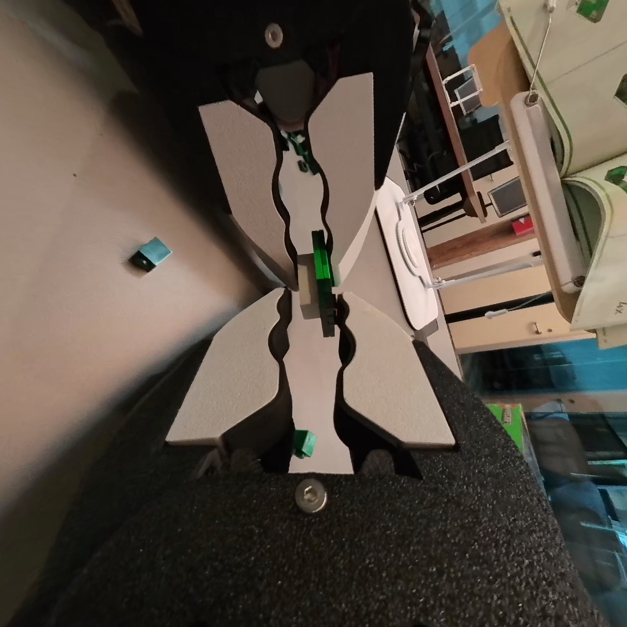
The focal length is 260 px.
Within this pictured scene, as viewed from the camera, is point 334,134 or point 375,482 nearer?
point 375,482

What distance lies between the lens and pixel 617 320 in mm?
275

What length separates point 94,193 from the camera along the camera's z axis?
97 millimetres

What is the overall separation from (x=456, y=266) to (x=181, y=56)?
12.562ft

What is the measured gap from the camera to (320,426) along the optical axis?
16.2 cm

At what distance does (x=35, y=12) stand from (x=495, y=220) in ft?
11.85

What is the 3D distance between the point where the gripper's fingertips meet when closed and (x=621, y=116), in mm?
334

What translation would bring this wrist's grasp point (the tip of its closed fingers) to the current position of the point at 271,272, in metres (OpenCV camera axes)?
(-0.026, -0.015, 0.017)

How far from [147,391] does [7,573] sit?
0.05m

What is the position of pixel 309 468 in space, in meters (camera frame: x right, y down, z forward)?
(-0.002, 0.086, 0.147)

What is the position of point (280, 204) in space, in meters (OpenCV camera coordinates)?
(-0.016, -0.053, 0.128)

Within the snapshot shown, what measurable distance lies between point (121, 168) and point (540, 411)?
3.98 meters

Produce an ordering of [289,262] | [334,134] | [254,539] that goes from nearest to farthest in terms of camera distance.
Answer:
[254,539], [334,134], [289,262]

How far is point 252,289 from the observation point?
14.5 cm

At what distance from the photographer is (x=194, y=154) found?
0.358ft

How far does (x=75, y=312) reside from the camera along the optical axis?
0.278 feet

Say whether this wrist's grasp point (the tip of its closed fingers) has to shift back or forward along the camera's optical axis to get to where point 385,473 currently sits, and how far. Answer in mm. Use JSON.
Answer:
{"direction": "back", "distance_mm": 87}

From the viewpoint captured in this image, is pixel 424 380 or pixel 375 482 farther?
pixel 424 380

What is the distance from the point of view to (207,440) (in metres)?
0.06

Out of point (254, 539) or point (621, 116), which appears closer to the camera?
point (254, 539)

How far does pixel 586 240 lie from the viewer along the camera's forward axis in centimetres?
26.7

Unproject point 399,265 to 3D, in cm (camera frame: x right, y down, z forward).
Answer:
(11.2, -6.2, 34.1)

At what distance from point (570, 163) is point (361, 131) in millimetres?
285

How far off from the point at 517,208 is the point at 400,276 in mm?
2719

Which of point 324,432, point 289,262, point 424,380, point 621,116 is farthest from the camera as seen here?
point 621,116

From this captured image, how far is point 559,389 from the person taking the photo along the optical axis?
117.01 inches

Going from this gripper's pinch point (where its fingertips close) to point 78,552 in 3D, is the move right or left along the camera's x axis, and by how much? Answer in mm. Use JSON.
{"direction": "left", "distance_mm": 41}
